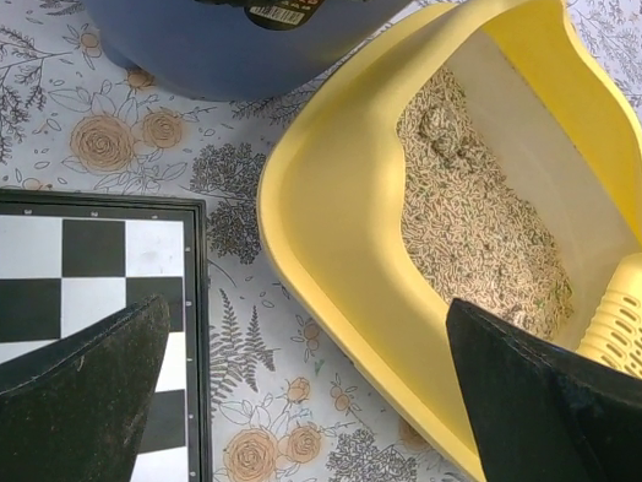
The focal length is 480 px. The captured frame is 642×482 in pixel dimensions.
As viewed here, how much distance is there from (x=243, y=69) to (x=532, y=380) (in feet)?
0.76

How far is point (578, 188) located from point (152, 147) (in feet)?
1.18

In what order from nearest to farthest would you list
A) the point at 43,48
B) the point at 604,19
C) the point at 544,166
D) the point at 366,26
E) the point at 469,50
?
the point at 366,26 → the point at 43,48 → the point at 469,50 → the point at 544,166 → the point at 604,19

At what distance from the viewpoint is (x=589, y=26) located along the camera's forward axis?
1.949ft

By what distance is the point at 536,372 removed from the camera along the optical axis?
9.1cm

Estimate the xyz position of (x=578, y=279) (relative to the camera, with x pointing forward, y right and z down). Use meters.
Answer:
(0.479, 0.257, 0.038)

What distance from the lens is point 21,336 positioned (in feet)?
0.86

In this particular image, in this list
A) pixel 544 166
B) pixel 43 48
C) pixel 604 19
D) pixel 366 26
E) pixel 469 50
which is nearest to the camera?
pixel 366 26

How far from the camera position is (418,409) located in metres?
0.30

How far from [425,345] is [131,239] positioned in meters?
0.19

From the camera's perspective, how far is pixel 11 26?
0.989ft

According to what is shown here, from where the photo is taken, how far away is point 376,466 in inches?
14.75

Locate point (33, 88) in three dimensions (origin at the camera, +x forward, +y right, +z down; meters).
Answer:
(0.302, -0.183, -0.097)

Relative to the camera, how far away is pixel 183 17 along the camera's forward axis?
0.23m

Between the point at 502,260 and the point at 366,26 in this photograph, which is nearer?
the point at 366,26

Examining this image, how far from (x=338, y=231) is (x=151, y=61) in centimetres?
15.2

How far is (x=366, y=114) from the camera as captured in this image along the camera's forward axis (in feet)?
0.82

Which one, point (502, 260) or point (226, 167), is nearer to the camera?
point (226, 167)

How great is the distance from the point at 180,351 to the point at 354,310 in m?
0.11

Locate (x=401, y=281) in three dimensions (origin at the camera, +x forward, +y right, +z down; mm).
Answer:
(242, 40, 20)

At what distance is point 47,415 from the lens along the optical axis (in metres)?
0.08

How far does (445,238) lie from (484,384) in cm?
30.7

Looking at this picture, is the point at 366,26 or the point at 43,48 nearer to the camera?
the point at 366,26
